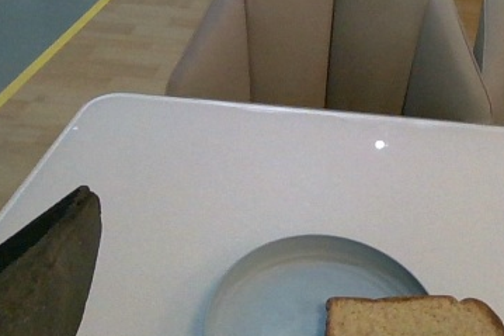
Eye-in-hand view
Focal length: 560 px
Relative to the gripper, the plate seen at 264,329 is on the left.
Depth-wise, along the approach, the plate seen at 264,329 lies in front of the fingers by 23.4 centimetres.
